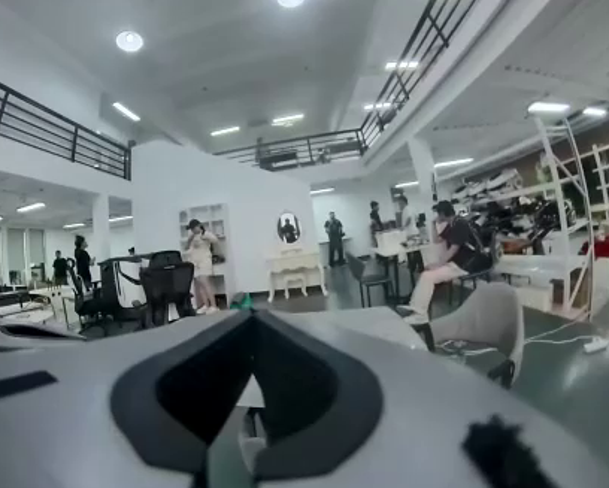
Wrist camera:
How far does the spot at (157, 226) lie from the point of view of this shot? Tell me briefly. Answer: I'd say 3.97 meters.
I want to know how far the spot at (221, 233) is from the camera. Tell me briefly. Answer: Estimated at 4.08 meters.
Does the camera see the spot at (114, 332) at a greater distance than the spot at (379, 146)? (Y/N) Answer: N
Can you estimate how far the spot at (185, 6) is from the spot at (157, 226)? Tell me briefly. Answer: Just about 4.62 meters.
The spot at (394, 248) — depth? Tell me briefly. Answer: 2.81 meters from the camera.
What's the depth of the spot at (185, 6) in this frame? Tell me briefly. Answer: That's 2.39 meters.
distance from the spot at (379, 146) to the spot at (394, 248)? Tell me briefly. Answer: roughly 2.80 meters
